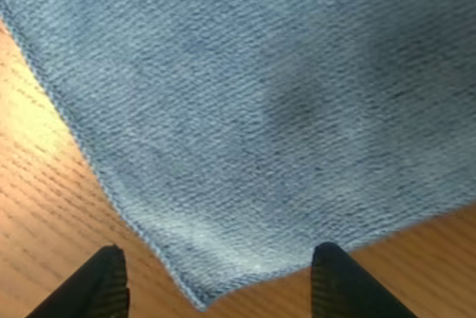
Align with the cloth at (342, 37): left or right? Right.
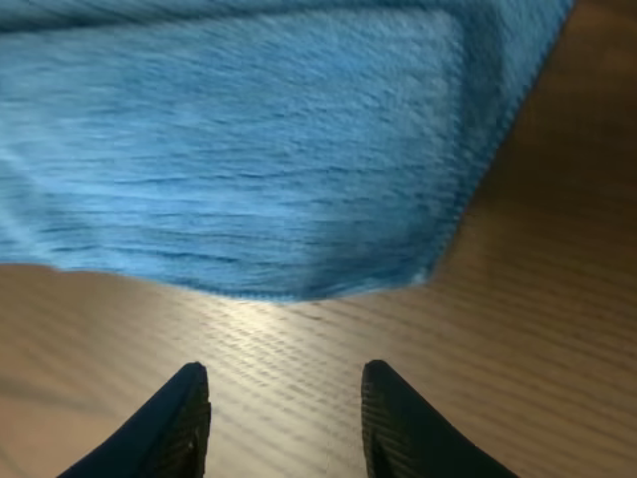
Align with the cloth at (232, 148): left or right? Left.
